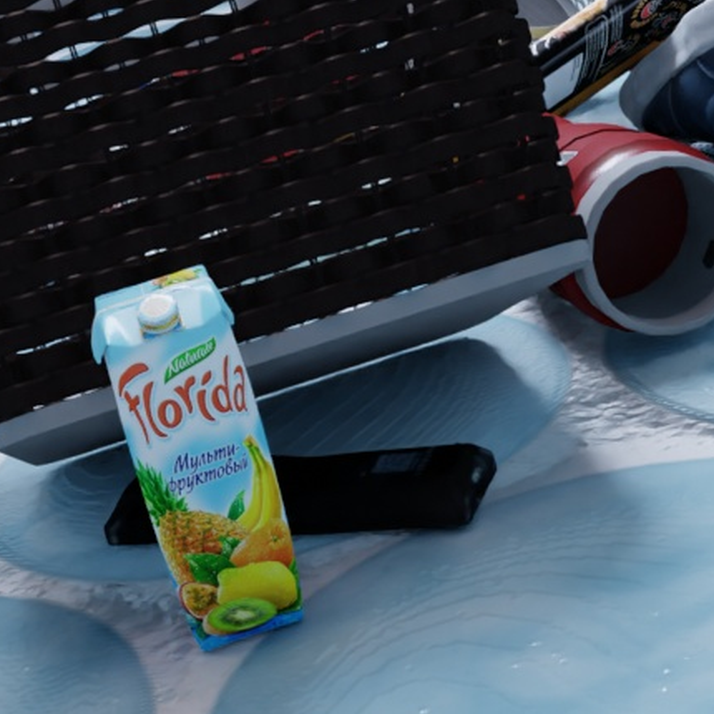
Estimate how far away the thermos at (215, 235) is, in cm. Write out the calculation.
Edge pixels: (96, 329), (385, 239)
Real span across the view: about 16.8 cm
Apparent span = sqrt((385 - 96)^2 + (329 - 239)^2) = 303 px
Focal length: about 1520 px
Depth = focal length * real span / apparent span = 1520 * 16.8 / 303 = 84.3 cm
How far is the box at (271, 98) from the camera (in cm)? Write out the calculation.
Edge pixels: (191, 143), (359, 79)
Real span across the view: about 13.2 cm
Apparent span = sqrt((359 - 191)^2 + (143 - 79)^2) = 180 px
Depth = focal length * real span / apparent span = 1520 * 13.2 / 180 = 111.5 cm
